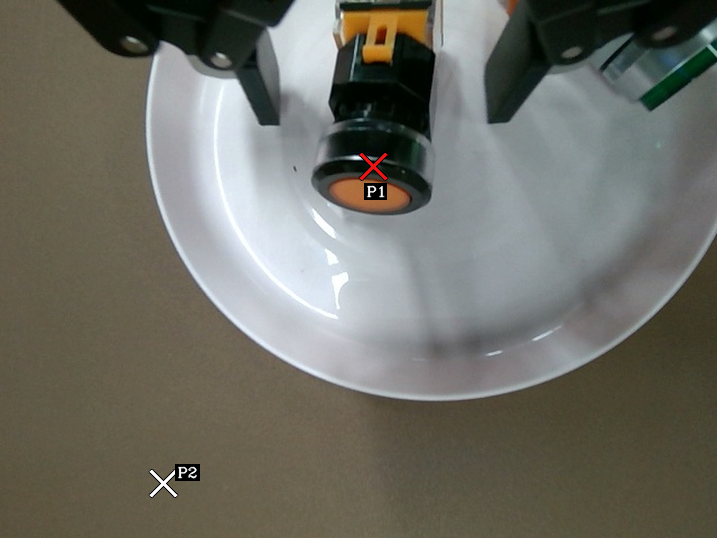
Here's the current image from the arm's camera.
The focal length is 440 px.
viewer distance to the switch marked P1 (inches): 4.2
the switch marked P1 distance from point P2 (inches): 5.2
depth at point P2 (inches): 6.0
